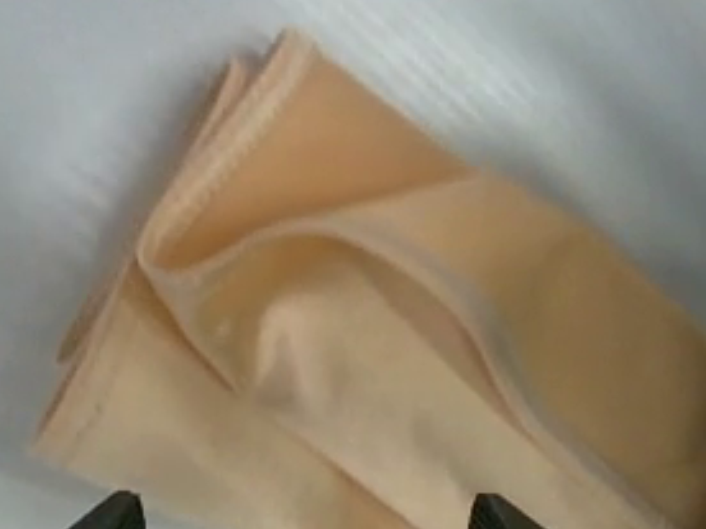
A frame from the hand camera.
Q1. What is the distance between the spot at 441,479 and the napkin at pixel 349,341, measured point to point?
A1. Roughly 39 mm in a straight line.

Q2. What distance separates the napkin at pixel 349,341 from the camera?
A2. It's about 214 mm away.

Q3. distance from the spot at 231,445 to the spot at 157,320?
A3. roughly 31 mm

